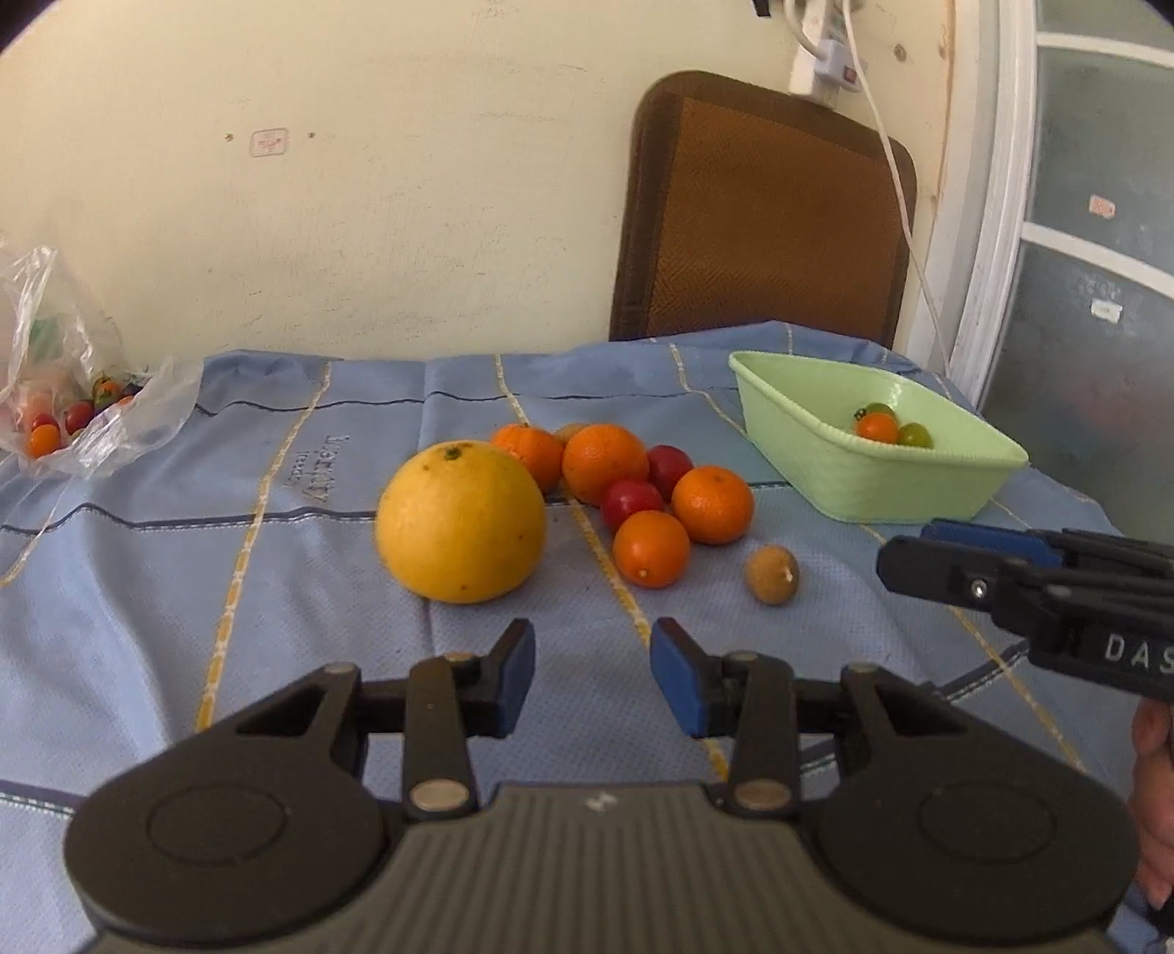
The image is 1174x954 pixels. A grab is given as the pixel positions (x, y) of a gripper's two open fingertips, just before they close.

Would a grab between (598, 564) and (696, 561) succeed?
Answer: Yes

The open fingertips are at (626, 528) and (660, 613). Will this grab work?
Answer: No

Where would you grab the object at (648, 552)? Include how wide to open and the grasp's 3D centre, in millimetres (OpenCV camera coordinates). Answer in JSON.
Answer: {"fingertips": [[580, 550], [718, 578]], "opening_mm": 57, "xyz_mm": [20, 24, 219]}

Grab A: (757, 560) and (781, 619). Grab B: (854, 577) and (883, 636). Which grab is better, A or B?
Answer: A

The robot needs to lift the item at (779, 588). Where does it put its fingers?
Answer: [[719, 569], [817, 605]]

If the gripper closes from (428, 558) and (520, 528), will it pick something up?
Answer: No

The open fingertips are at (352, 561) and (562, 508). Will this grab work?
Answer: Yes

